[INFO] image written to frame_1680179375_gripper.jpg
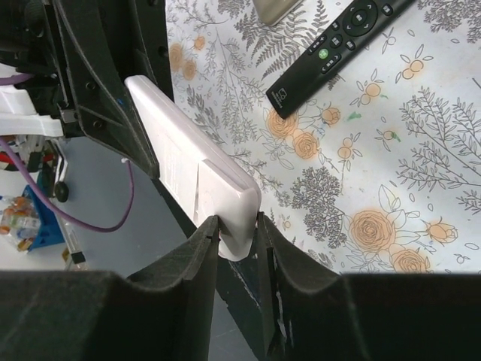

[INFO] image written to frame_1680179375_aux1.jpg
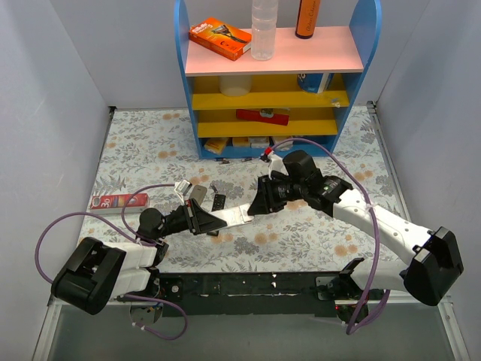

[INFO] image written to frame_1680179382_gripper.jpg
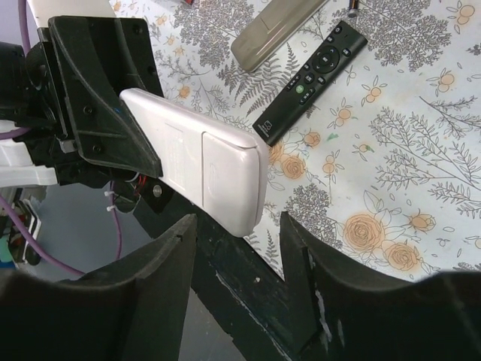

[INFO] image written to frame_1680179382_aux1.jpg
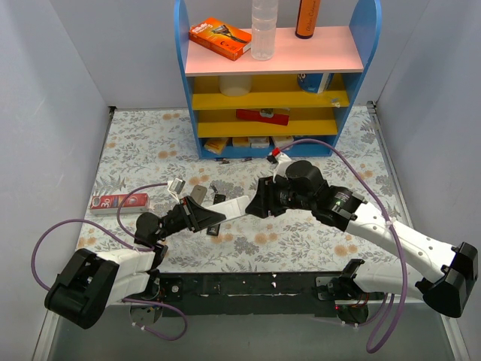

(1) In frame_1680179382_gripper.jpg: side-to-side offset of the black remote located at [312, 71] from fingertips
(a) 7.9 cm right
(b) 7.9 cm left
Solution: a
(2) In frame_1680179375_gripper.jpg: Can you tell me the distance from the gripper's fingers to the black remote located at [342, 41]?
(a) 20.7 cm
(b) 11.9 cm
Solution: a
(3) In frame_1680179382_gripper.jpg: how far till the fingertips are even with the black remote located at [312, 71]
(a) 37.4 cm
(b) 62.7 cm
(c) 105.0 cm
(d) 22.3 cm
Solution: d
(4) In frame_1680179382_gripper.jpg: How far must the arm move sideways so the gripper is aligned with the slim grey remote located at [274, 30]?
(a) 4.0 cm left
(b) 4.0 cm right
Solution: b
